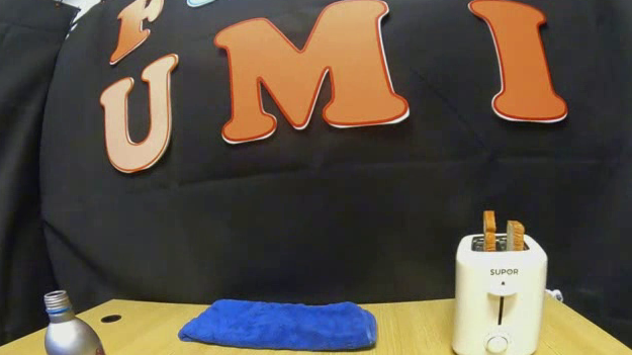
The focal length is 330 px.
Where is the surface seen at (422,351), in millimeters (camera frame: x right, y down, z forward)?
(154, 270, 377)

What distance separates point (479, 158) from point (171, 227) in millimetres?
683

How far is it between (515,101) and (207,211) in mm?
663

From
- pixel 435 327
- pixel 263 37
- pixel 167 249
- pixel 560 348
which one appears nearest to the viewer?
pixel 560 348

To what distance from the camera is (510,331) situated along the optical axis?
0.296 metres

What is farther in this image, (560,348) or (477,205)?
(477,205)

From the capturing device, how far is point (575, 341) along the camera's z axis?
28.6 centimetres

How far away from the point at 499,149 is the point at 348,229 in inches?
12.78

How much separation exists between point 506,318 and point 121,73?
107.6 cm

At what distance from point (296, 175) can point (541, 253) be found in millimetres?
449

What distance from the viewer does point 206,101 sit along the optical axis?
0.685m

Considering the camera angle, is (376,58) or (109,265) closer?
(376,58)

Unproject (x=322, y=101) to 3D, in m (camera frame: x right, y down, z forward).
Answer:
(0.011, -0.165, 0.604)

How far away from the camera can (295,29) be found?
0.623 meters

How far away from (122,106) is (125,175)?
221 millimetres

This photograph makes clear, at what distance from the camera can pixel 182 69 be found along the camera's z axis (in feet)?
2.335

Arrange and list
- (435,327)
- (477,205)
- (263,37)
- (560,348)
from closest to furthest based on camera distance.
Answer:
(560,348), (435,327), (477,205), (263,37)

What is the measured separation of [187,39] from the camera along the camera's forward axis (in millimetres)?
714

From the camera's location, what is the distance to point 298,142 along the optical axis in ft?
2.040

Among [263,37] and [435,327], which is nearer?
[435,327]

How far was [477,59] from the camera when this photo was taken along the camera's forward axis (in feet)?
1.646

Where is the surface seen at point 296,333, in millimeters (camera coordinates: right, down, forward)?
(-31, 280, 462)

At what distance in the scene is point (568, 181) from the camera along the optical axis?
45.2 centimetres
